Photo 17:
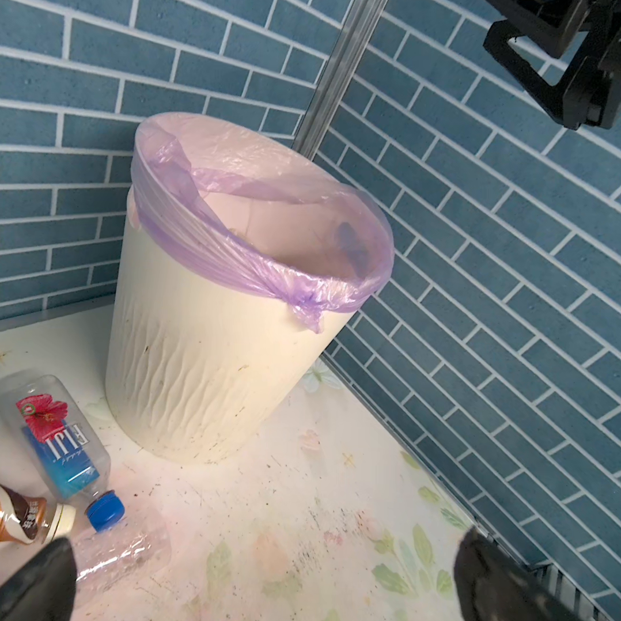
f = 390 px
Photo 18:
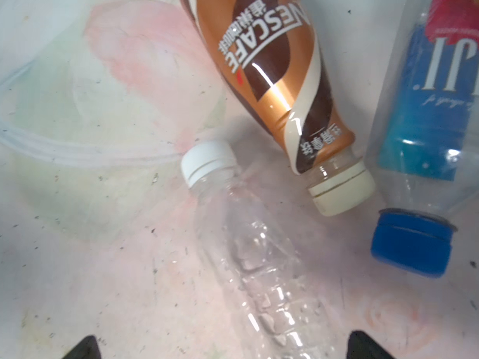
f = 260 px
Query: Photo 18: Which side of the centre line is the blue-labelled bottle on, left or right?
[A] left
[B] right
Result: [B]
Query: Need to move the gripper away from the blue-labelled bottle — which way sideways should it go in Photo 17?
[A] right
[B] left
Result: [A]
